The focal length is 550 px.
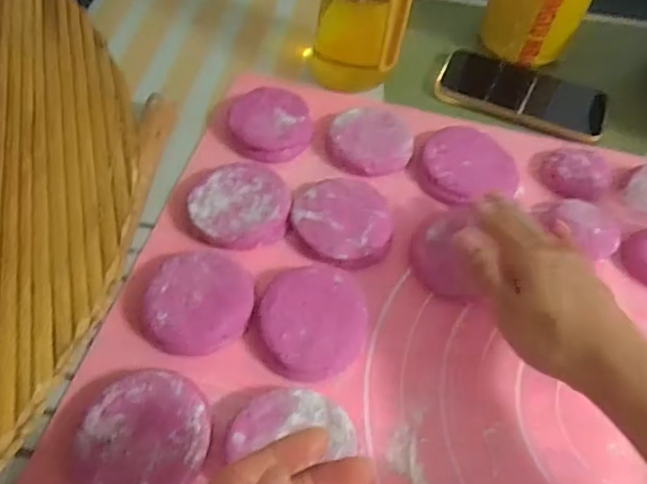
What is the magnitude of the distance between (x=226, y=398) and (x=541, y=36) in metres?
0.450

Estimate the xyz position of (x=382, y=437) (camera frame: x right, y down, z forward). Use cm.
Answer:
(3.6, 12.0, 33.6)

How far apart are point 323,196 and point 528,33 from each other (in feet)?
0.951

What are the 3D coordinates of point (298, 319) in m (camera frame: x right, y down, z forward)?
(-0.017, 0.051, 0.360)

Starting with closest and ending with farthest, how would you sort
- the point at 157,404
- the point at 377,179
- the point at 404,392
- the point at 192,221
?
the point at 157,404 → the point at 404,392 → the point at 192,221 → the point at 377,179

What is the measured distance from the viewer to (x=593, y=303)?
298 mm

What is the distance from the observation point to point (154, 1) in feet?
1.905

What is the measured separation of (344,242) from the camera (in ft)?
1.317

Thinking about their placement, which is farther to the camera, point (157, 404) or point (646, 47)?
point (646, 47)

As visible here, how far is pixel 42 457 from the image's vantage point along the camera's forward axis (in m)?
0.309

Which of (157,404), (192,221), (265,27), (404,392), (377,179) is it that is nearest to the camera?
(157,404)

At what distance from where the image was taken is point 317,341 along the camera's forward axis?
352 mm

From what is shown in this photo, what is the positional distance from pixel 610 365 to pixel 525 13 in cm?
38.4

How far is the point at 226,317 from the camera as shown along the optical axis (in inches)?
14.00

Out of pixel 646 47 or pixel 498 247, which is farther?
pixel 646 47

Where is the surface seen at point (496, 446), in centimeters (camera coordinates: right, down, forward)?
(10.6, 12.6, 33.9)

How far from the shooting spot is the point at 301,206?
41.8cm

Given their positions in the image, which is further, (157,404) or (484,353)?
(484,353)

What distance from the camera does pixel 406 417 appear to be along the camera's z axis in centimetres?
34.6

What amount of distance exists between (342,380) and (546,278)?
139 millimetres

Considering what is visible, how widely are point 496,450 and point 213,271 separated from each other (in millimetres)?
213

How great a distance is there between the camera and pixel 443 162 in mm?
456

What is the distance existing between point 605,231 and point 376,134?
0.637ft
